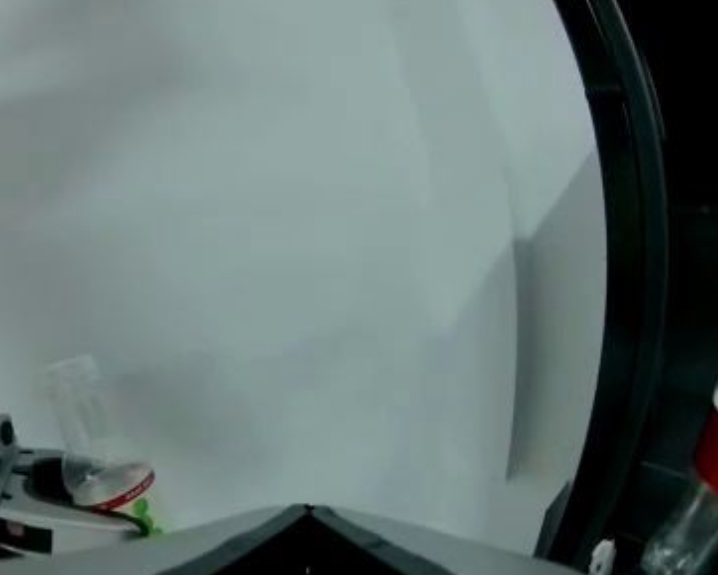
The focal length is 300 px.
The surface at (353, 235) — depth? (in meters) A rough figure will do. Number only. 0.47
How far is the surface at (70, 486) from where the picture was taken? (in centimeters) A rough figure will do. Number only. 12
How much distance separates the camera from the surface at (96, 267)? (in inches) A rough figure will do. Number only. 10
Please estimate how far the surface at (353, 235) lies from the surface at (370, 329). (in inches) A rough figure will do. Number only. 6
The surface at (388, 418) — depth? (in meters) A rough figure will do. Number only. 0.51
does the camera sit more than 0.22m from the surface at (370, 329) yes
